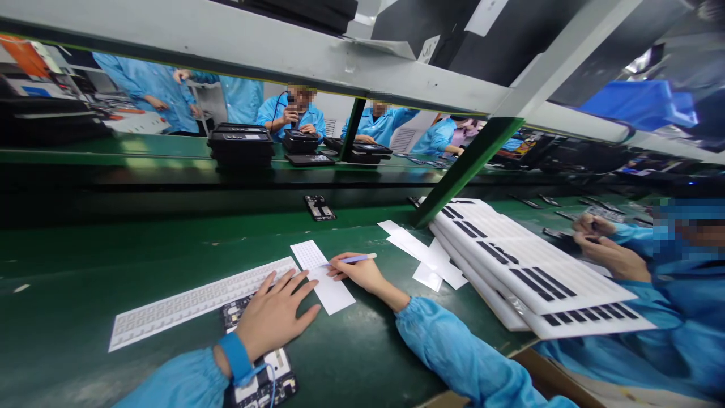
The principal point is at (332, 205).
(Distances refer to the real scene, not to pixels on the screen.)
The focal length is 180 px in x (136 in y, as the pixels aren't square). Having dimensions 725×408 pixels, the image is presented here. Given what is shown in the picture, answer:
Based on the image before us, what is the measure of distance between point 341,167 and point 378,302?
898 millimetres

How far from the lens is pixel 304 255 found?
41.9 centimetres

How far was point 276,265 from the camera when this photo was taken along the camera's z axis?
38.4 centimetres

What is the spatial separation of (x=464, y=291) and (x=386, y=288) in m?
0.23

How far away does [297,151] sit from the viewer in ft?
3.30

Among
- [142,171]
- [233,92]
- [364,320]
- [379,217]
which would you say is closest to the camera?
[364,320]

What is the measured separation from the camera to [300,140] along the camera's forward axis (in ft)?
3.19

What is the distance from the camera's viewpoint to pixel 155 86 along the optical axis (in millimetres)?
1273

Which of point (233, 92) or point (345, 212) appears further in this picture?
point (233, 92)

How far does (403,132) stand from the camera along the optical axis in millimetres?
2775

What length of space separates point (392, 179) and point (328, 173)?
0.56 meters

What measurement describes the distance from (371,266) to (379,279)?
3.2 centimetres

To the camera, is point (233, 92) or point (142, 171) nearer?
point (142, 171)

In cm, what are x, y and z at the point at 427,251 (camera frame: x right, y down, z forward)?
(26.7, 17.2, 50.0)

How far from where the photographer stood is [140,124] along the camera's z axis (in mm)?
1071

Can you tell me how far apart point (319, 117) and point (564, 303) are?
1.52m

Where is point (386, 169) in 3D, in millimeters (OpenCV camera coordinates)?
(368, -320, 1212)

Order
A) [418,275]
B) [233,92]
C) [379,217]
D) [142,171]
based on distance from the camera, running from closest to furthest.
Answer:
[418,275], [379,217], [142,171], [233,92]

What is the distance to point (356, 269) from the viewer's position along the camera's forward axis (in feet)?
1.12

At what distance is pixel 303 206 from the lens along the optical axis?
61.3 centimetres

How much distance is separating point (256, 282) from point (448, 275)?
17.51 inches

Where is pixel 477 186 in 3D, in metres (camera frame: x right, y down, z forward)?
(1.559, -0.256, 1.908)

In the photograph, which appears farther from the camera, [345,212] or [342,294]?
[345,212]
